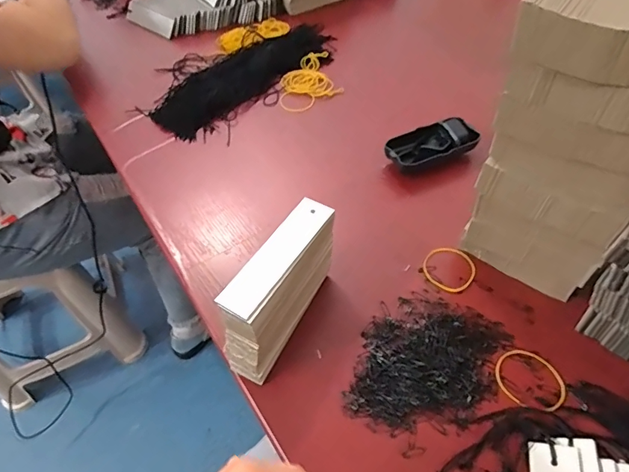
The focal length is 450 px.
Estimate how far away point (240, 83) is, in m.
0.669
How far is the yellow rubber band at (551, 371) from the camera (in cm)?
37.0
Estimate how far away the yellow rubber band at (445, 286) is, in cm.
44.5
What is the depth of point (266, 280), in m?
0.368
